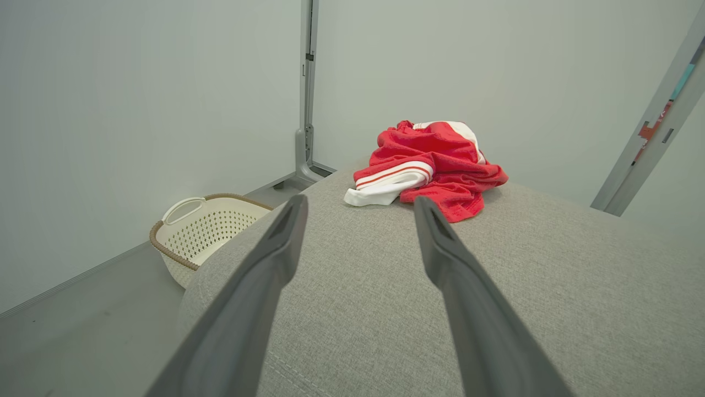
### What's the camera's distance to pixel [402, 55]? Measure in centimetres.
roughly 81.5 cm

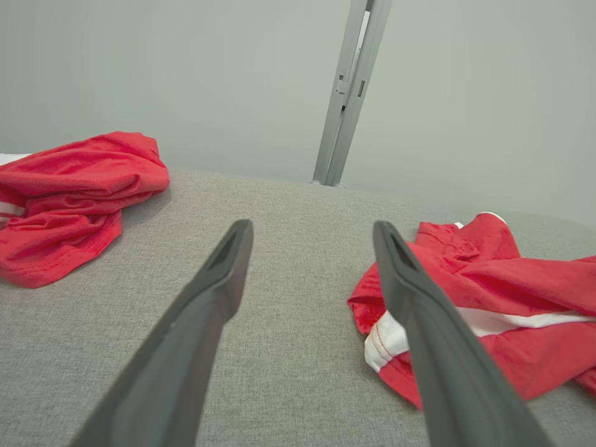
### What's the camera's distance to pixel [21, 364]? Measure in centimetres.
roughly 18.2 cm

